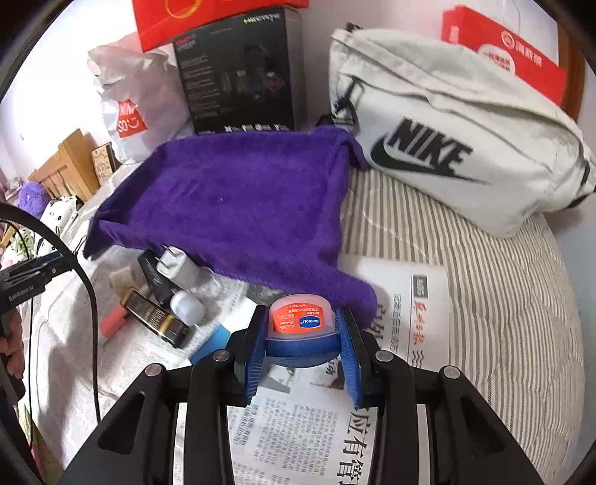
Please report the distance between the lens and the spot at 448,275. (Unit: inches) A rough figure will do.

7 inches

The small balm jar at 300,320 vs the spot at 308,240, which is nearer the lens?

The small balm jar at 300,320

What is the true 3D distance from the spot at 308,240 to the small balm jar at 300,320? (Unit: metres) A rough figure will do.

0.12 metres

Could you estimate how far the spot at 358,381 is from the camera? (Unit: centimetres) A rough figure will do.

6 centimetres

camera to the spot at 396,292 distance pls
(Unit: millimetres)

174 millimetres

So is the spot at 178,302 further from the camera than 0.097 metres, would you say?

Yes

